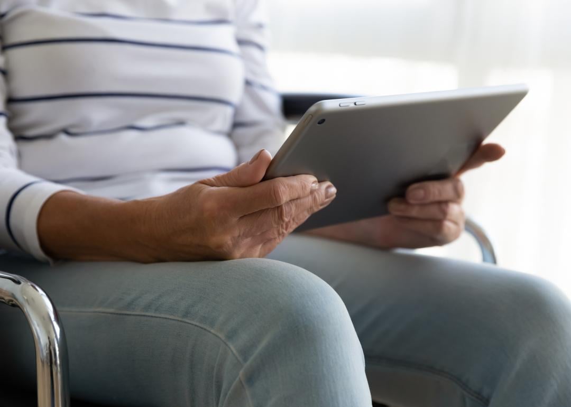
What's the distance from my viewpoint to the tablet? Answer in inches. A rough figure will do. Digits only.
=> 31
